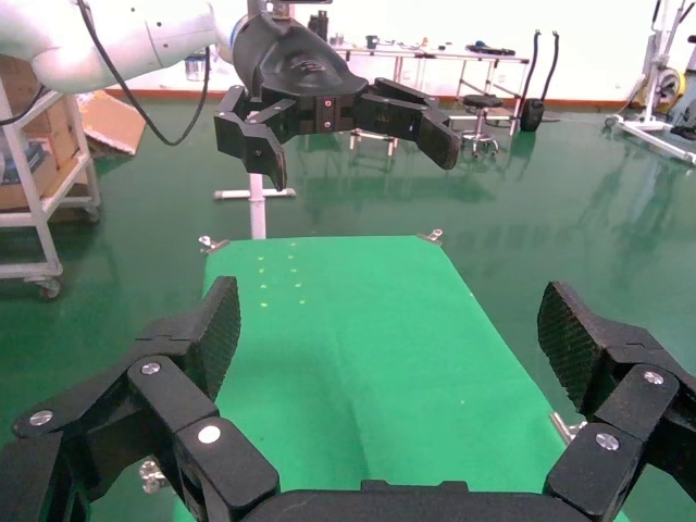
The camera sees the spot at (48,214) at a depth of 7 feet.
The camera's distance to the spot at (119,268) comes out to 8 feet.
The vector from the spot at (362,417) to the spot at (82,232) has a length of 9 feet.
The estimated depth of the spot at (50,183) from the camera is 7 feet.
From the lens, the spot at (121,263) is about 8 feet away.
